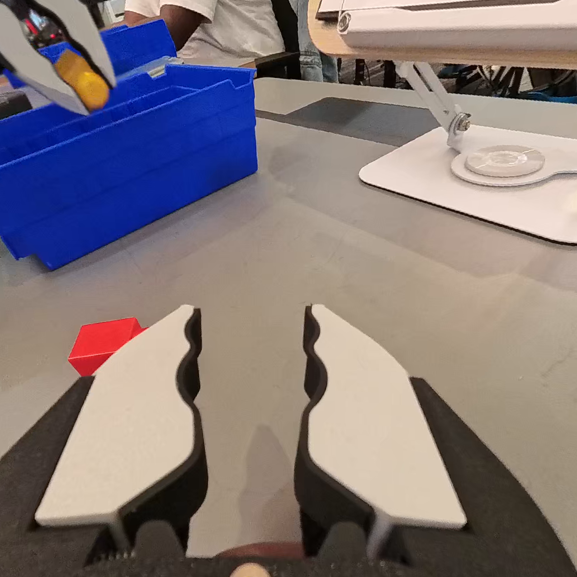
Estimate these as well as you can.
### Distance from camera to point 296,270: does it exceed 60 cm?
no

